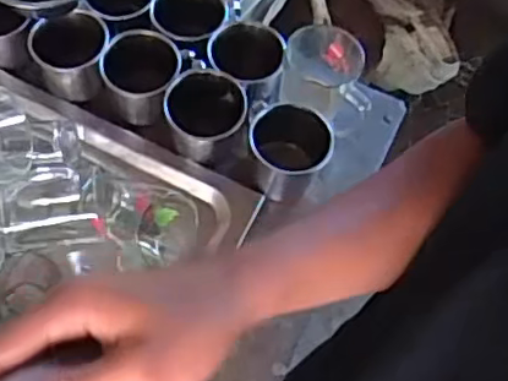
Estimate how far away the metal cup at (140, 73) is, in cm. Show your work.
Edges: (140, 29), (140, 129)
Actual size: about 9.4 cm
Size in the image = 129 - 29 = 100 px
Focal length: about 710 px
Depth = focal length * actual size / size in the image = 710 * 9.4 / 100 = 66.7 cm
